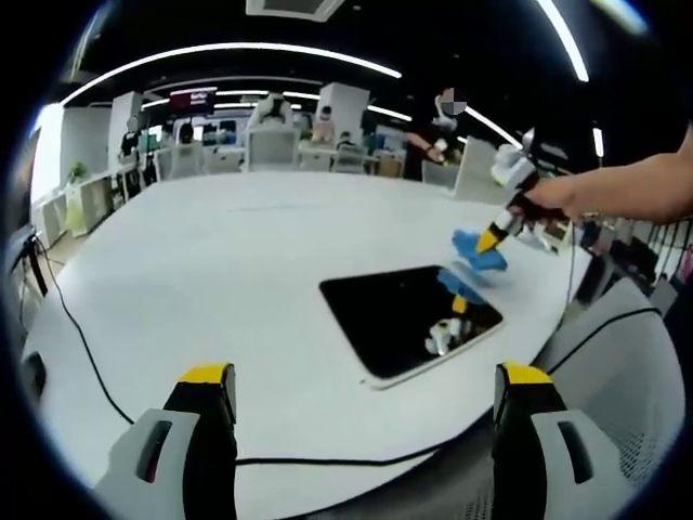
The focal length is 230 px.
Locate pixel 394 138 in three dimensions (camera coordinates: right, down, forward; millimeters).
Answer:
(677, -2314, 3722)

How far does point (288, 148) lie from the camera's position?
1630 mm

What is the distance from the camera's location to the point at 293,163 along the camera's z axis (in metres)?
1.737

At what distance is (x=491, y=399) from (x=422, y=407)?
80mm

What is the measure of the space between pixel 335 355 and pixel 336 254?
8.18 inches

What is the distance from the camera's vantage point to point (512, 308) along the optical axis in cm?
32.5

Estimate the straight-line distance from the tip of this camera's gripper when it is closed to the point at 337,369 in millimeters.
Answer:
90

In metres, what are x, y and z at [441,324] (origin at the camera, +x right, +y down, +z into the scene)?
(0.105, 0.075, 0.268)

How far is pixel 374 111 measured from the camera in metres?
3.650

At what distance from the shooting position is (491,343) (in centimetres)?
25.0

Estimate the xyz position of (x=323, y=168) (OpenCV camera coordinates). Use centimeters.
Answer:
(-46.7, -130.0, 289.9)

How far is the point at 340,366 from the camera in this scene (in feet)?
0.663

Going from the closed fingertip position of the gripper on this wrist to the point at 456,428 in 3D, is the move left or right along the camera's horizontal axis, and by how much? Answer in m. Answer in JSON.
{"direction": "right", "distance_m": 0.090}

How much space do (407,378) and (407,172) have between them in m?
1.726

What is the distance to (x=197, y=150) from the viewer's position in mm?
1540

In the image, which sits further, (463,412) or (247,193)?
(247,193)

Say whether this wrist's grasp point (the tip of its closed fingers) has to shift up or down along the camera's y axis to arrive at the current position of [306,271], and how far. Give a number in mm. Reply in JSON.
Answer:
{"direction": "up", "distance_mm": 41}

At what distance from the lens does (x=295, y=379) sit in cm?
18.1

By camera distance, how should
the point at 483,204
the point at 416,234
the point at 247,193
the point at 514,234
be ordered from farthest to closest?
1. the point at 483,204
2. the point at 247,193
3. the point at 416,234
4. the point at 514,234

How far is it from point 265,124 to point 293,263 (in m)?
2.338

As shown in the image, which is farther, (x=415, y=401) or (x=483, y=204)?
(x=483, y=204)

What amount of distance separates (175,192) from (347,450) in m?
0.933

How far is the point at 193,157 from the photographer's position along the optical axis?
1497mm

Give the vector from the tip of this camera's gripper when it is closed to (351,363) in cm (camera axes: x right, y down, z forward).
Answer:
(-0.4, 4.5, 8.3)

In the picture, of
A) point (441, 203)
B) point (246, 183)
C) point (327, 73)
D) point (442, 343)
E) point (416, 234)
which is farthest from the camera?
point (327, 73)

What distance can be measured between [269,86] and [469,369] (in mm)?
5198

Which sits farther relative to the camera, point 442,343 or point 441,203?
point 441,203
